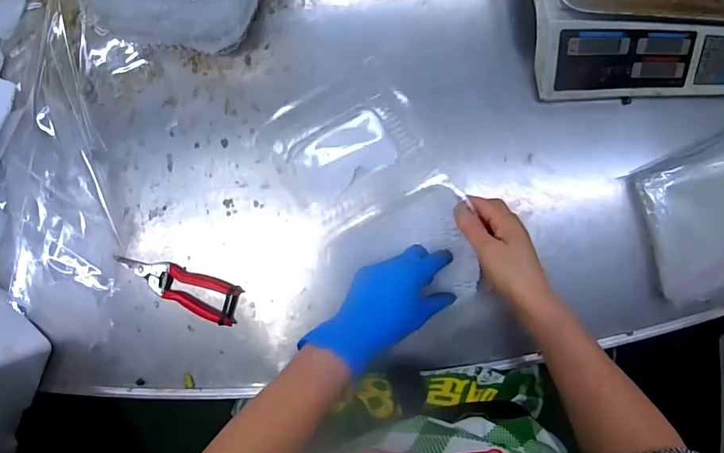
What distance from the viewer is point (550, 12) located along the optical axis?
0.436 m

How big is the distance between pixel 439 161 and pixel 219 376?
36.4cm

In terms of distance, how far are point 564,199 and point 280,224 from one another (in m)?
0.327

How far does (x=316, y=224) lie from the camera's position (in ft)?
1.782

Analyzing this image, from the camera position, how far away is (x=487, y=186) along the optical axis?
53.3cm

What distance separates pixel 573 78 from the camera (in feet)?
1.609

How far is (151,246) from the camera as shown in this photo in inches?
22.10

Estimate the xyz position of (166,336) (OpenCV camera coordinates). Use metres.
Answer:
(-0.242, 0.139, 0.562)

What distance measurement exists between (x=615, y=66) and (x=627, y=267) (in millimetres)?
237

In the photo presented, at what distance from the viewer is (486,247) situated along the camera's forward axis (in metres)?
0.445

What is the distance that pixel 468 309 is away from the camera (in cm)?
56.7

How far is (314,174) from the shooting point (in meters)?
0.540

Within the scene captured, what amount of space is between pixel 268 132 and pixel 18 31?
1.517ft

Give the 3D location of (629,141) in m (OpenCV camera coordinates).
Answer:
(0.323, -0.098, 0.520)

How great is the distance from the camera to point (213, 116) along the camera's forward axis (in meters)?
0.547

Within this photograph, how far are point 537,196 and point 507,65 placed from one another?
0.508 feet

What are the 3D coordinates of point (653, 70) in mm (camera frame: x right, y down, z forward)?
(342, -177, 476)
